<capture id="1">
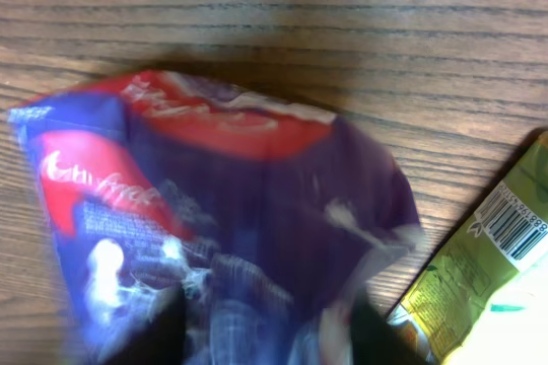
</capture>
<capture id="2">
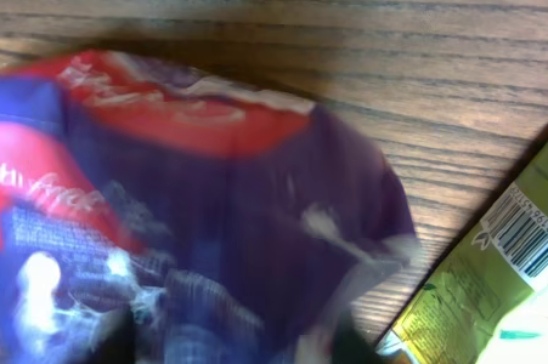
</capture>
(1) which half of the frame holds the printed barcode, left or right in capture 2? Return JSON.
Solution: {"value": "right"}
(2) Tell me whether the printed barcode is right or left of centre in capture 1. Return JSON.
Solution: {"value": "right"}
